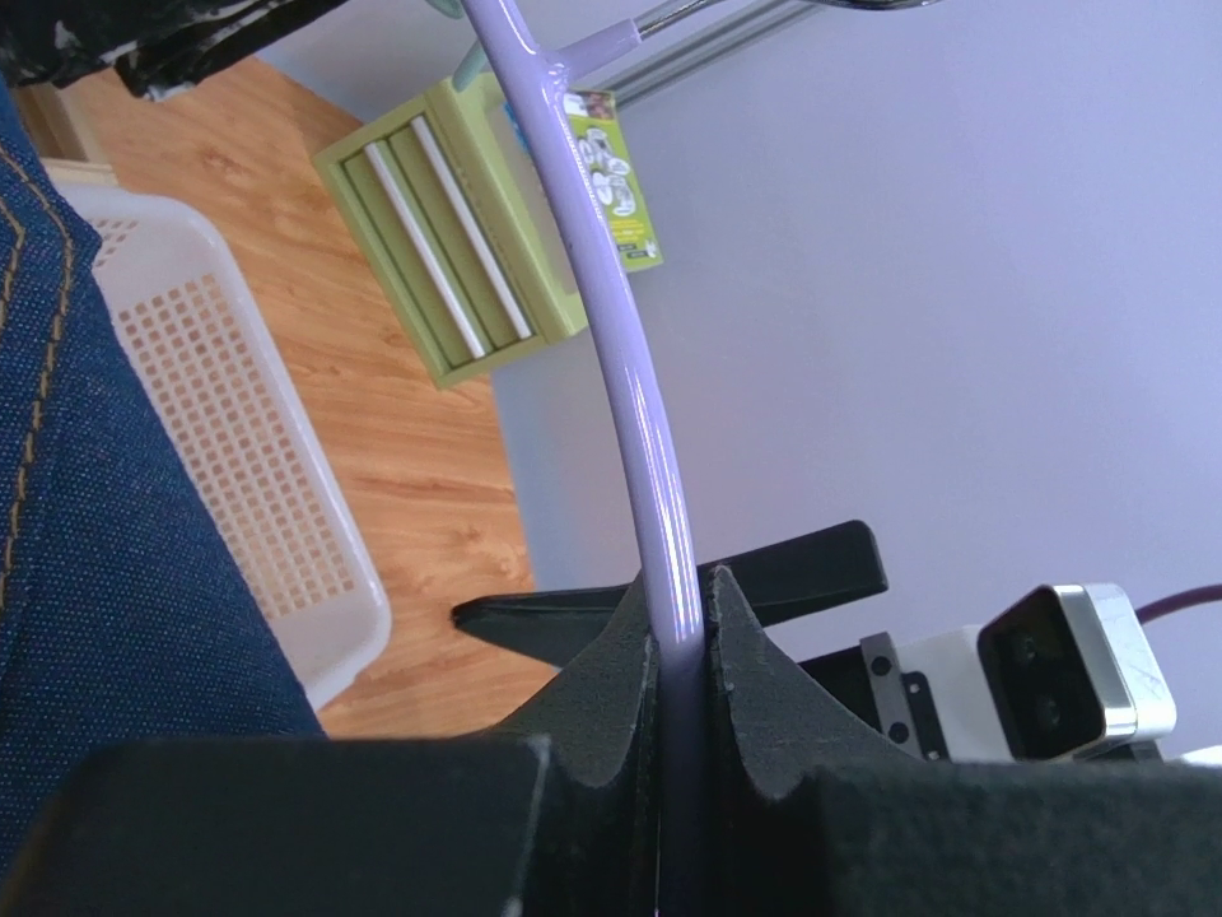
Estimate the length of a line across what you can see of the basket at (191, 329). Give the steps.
Real span ≈ 35.2 cm
Opposite edges: (121, 189), (361, 669)
Span in pixels = √((361 − 121)² + (669 − 189)²) = 537 px
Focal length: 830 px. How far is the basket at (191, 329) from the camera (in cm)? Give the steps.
Depth = focal length × real span ÷ span in pixels = 830 × 35.2 ÷ 537 = 54.4 cm
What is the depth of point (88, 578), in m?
0.11
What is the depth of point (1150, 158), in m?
0.81
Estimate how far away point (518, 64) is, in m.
0.10
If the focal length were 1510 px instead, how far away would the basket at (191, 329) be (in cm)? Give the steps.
Depth = focal length × real span ÷ span in pixels = 1510 × 35.2 ÷ 537 = 99.0 cm
